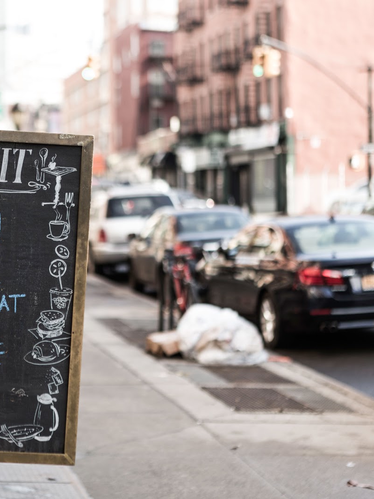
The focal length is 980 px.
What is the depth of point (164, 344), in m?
10.719
